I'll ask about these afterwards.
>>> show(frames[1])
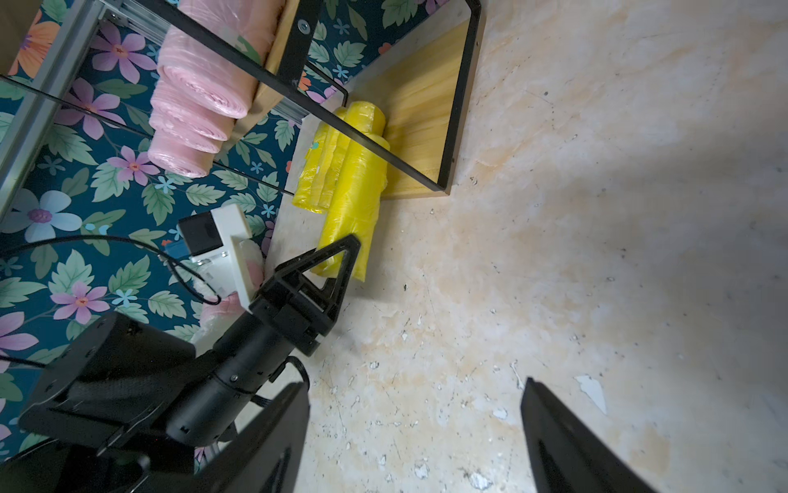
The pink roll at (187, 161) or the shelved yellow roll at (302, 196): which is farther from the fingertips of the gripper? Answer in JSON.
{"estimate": "shelved yellow roll"}
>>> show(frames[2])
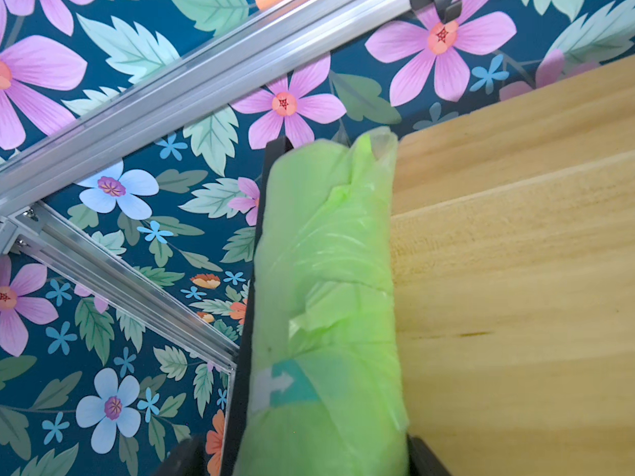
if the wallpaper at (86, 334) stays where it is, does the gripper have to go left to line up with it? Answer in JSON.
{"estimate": true}
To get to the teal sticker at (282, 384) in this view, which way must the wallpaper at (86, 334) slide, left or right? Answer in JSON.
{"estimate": "right"}
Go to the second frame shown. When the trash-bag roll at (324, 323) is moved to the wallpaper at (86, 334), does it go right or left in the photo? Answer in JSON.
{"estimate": "left"}
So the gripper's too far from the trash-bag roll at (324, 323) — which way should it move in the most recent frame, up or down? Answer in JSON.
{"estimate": "up"}
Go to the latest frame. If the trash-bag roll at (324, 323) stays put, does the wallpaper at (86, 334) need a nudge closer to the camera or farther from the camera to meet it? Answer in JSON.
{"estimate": "closer"}
